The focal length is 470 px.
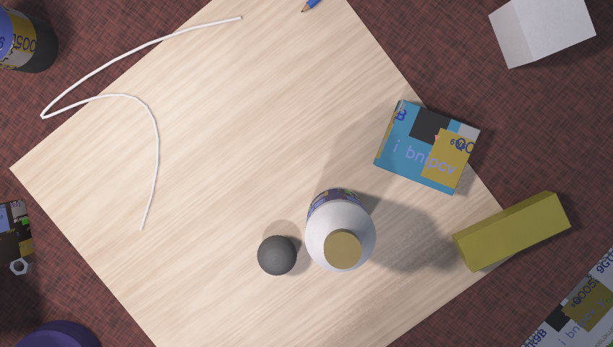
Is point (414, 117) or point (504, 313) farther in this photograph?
point (504, 313)

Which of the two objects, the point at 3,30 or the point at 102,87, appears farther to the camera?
the point at 102,87

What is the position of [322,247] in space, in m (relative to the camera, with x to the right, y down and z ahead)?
(0.013, 0.062, 0.391)

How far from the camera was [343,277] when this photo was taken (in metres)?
0.52

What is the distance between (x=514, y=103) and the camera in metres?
0.50

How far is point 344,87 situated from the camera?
0.50 m

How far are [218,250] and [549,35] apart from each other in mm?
398

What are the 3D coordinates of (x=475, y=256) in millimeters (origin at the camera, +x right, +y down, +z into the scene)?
(177, 87, 491)

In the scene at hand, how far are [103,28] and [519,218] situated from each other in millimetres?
485

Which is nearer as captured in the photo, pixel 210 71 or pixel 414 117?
pixel 414 117

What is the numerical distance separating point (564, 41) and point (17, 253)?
59.1 centimetres

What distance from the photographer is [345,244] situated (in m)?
0.37

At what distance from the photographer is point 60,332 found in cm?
50.9

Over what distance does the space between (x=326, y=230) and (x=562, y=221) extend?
265mm

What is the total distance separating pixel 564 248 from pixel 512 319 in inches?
3.82

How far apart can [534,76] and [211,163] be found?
359mm

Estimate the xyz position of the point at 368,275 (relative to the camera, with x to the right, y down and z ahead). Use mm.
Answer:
(69, 114, 523)

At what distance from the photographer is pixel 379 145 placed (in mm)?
508

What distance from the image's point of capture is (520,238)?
487mm

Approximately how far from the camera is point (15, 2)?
50.5cm

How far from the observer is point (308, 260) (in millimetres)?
523
